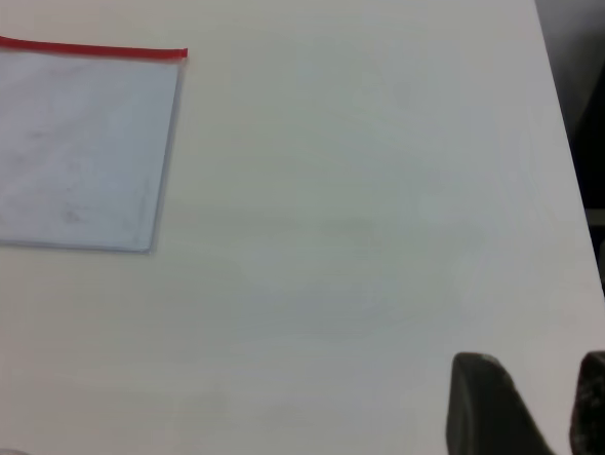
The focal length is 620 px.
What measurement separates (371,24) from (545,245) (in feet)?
0.999

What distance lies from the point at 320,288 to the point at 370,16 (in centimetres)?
33.9

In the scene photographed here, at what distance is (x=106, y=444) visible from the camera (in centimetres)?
43.7

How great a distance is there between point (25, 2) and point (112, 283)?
35.2cm

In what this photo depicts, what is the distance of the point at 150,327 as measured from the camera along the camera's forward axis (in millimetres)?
483

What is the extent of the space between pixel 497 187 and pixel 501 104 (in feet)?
0.347

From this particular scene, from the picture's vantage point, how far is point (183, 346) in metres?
0.477

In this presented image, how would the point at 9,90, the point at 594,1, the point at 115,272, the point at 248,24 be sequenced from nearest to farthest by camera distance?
the point at 115,272 < the point at 9,90 < the point at 248,24 < the point at 594,1

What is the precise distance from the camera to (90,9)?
0.659m

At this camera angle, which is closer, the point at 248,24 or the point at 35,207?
the point at 35,207

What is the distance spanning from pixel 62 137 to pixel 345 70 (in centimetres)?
28.5

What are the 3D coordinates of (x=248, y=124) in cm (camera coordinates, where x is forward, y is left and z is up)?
(59.8, 5.2, 9.9)

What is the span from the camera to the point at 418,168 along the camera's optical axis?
587 millimetres

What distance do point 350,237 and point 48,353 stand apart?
0.844ft

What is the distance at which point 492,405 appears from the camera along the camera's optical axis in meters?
0.103

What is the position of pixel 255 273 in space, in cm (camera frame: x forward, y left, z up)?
(51.5, 3.9, -3.8)

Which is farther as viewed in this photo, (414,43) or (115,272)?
(414,43)

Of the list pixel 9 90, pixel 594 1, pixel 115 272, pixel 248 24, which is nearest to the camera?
pixel 115 272

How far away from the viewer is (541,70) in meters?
0.670

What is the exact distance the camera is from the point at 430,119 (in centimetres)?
62.1

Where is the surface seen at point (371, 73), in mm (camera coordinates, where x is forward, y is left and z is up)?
(647, -71, 159)

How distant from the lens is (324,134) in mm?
600
